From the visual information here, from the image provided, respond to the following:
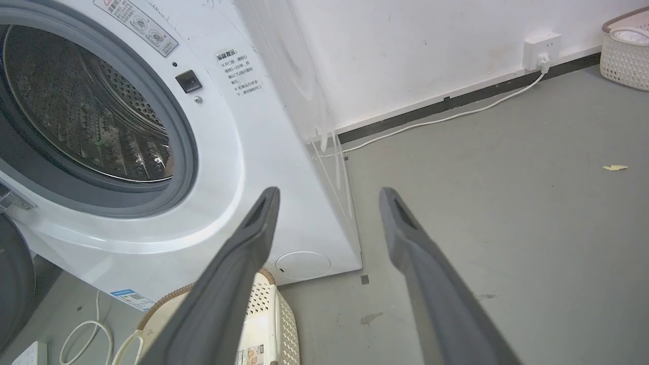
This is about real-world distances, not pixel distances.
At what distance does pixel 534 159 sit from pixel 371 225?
1.459ft

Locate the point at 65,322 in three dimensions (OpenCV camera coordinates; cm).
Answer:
(-85.7, 47.9, 78.0)

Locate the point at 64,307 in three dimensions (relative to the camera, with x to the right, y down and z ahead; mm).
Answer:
(-927, 462, 842)

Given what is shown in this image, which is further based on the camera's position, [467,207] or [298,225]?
[467,207]

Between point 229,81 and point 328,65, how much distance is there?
0.572m

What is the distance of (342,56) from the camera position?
0.754m

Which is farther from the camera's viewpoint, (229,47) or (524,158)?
(524,158)

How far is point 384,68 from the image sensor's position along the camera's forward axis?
0.778m

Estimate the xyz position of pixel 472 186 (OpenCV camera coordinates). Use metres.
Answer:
(0.382, 0.017, 0.623)

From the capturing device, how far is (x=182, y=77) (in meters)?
0.284

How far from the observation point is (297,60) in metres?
0.476

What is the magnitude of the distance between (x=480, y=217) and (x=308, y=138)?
454mm

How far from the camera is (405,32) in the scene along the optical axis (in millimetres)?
712

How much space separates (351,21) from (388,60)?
0.520ft

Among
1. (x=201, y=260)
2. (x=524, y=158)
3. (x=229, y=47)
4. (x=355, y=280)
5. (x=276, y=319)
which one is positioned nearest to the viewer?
(x=229, y=47)

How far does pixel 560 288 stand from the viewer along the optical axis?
409mm

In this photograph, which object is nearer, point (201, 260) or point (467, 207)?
point (201, 260)

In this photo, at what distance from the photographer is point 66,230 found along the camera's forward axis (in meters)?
0.452

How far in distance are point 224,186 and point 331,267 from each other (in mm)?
280

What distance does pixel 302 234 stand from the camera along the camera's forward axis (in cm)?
44.5

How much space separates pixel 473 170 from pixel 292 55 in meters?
0.547

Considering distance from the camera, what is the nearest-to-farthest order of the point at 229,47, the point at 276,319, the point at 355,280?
the point at 229,47 → the point at 276,319 → the point at 355,280

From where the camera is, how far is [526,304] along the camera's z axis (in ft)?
1.352
